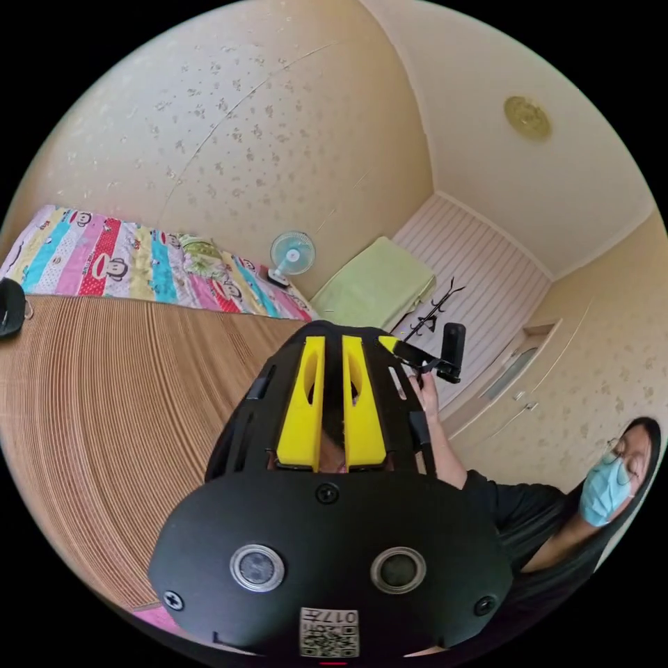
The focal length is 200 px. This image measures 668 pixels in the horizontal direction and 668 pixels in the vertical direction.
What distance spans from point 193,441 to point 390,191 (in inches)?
101.33

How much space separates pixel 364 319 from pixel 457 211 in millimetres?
2131

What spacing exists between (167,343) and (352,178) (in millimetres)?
1878

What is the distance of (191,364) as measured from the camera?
0.52 m

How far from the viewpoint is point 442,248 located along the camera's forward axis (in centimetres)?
226.3

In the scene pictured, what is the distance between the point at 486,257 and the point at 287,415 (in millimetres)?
2998

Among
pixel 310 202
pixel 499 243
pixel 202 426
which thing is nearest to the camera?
pixel 202 426

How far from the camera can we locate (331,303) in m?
2.39

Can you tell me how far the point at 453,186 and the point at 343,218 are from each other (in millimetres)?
1661

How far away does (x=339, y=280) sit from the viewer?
2384mm

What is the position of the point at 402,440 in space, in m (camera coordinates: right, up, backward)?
(0.025, -0.037, -0.065)

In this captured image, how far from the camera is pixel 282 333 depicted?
3.413 ft

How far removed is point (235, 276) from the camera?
1158 mm

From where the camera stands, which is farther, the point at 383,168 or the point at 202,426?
the point at 383,168

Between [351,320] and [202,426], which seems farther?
[351,320]

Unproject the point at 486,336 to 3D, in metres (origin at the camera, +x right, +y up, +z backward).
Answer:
(1.870, 0.044, -2.025)

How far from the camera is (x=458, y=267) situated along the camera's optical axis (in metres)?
2.18

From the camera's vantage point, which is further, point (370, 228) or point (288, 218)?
point (370, 228)

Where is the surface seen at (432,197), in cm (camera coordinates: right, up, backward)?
(143.2, 211.2, -226.5)

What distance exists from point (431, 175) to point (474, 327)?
210.4 cm

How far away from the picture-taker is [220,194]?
937mm

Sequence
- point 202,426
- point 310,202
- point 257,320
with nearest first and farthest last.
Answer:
point 202,426 → point 257,320 → point 310,202

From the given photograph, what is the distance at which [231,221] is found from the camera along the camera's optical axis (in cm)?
114.0
